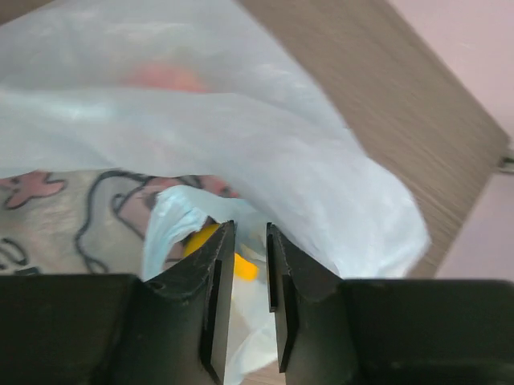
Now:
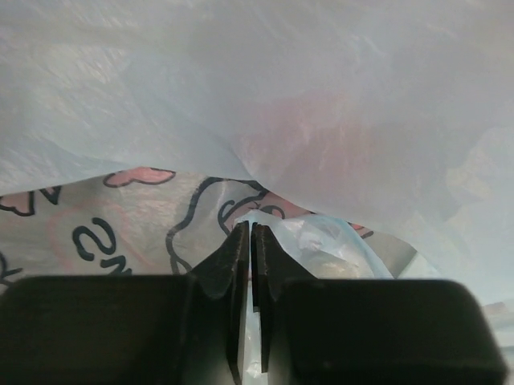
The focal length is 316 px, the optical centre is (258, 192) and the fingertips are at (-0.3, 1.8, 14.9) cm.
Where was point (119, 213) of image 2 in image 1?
[26, 230]
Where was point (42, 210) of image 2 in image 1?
out of view
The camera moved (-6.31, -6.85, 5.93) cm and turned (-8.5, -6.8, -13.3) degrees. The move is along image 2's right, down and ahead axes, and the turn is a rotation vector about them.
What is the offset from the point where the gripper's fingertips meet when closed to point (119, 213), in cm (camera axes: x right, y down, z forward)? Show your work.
In image 1: (26, 230)
Lens distortion: small
With the camera's turn undone = (26, 230) rotated by (8.5, 6.8, 13.3) degrees = (81, 136)
Shift in y = 136 − 213 = -77 px
Pixels from centre = 136 − 192 = -56 px
Depth = (focal length × move down − pixels from centre × move ahead) ÷ shift = (316 × (-6.85) − (-56) × 5.93) ÷ (-77) = (-2164.6 − (-332.08)) ÷ (-77) = -1832.52 ÷ (-77) = 23.8 cm
Right of the camera = (x − centre x) × depth ÷ focal length = (119 − 258) × 23.8 ÷ 316 = -10.5 cm
Down from the camera = (y − centre y) × depth ÷ focal length = (213 − 192) × 23.8 ÷ 316 = 1.6 cm
From the fingertips = (right, down, depth) − fingertips = (-10.5, 1.6, 23.8) − (-0.3, 1.8, 14.9) = (-10.2, -0.2, 8.9) cm
Between the fingers? no
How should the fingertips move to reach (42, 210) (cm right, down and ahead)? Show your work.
In image 1: out of view, so can't triangulate
Estimated depth ≈ 21.6 cm
Right of the camera ≈ -14.9 cm
Down from the camera ≈ 1.3 cm
From the fingertips = (right, down, depth) − fingertips = (-14.9, 1.3, 21.6) − (-0.3, 1.8, 14.9) = (-14.6, -0.5, 6.7) cm
Between the fingers? no
